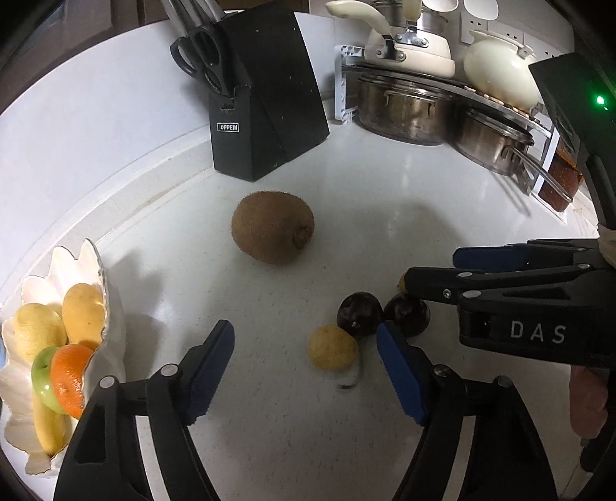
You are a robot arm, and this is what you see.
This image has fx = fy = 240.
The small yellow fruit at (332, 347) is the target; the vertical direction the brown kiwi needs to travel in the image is down.
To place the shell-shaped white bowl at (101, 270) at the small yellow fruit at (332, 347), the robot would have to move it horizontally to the right in the image.
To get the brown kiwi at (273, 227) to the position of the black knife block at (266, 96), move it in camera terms 2 centimeters to the left, 16 centimeters up and 6 centimeters forward.
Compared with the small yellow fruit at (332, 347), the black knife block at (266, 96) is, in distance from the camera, farther.
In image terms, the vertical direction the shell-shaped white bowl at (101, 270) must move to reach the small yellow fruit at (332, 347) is down.
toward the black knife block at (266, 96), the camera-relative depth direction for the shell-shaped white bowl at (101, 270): farther
